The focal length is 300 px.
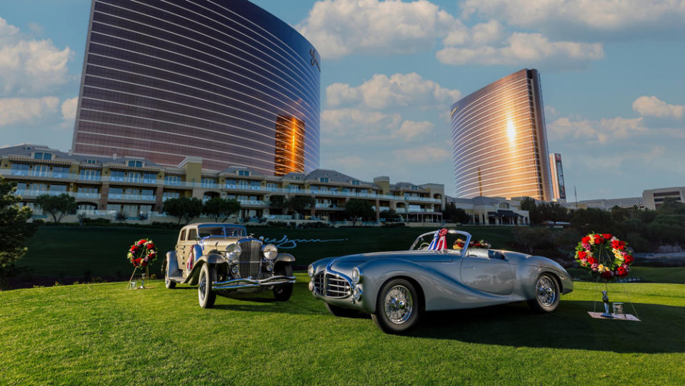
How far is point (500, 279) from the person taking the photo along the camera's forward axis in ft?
18.1

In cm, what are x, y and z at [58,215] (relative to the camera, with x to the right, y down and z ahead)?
(-3963, 314, 4116)

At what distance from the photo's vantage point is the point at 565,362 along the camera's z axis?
3432 mm

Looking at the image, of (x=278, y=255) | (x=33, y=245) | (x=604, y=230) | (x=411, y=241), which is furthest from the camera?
(x=604, y=230)

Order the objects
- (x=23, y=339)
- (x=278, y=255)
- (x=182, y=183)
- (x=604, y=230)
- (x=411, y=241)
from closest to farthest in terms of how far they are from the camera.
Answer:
(x=23, y=339) → (x=278, y=255) → (x=411, y=241) → (x=604, y=230) → (x=182, y=183)

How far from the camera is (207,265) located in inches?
279

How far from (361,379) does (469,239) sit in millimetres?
3559

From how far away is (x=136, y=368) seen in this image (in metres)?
3.32

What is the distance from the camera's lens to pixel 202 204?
4603 centimetres

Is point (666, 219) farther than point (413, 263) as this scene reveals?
Yes

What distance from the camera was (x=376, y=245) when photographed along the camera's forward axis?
3106 cm

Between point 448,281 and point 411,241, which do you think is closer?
point 448,281

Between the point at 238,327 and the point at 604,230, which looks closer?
the point at 238,327

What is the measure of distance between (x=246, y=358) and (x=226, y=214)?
47.5 m

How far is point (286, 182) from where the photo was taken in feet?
206

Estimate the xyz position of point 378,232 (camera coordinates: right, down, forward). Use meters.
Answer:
(5.06, 5.51, 41.03)

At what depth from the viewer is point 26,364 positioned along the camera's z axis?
3.39 metres

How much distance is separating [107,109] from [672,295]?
341ft

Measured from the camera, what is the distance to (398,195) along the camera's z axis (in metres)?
72.4

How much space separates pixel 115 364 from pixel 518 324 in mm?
5851

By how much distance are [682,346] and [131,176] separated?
6365 cm

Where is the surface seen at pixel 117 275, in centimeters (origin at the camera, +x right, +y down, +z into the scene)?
(-1296, 475, 1700)

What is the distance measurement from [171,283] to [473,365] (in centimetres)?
978
